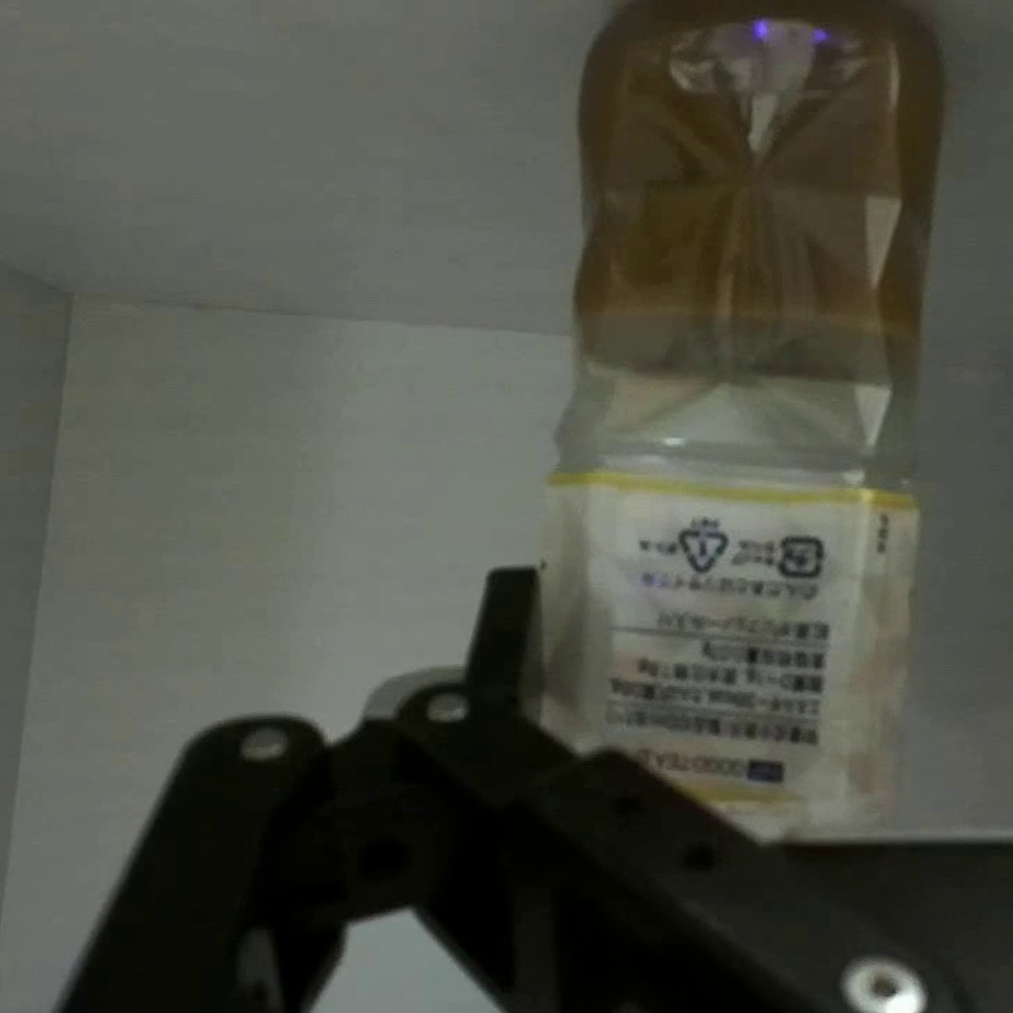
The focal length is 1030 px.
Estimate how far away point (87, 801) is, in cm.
42.1
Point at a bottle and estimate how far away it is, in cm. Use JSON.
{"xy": [742, 424], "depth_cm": 15.1}
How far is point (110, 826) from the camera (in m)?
0.421
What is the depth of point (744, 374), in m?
0.153
